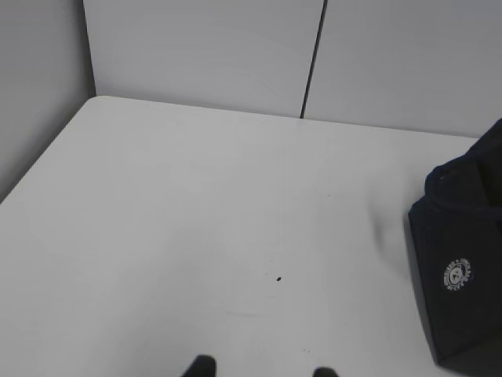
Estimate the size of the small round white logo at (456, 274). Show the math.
Real span ≈ 3.0 cm
Edges: (445, 286), (468, 262)
Span in the image = √((468 - 445)² + (286 - 262)²) = 33 px
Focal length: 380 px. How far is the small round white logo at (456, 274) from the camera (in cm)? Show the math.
Depth = focal length × real span / span in the image = 380 × 3.0 / 33 = 34.5 cm
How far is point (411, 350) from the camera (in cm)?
33.7
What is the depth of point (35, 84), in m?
0.465
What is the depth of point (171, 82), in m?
0.574
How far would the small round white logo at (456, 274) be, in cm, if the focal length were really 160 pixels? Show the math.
Depth = focal length × real span / span in the image = 160 × 3.0 / 33 = 14.5 cm
